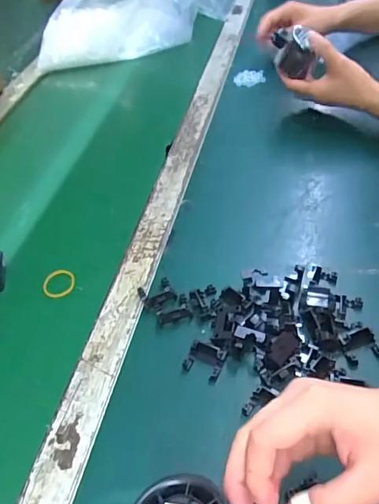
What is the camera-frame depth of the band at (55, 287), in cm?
50.7
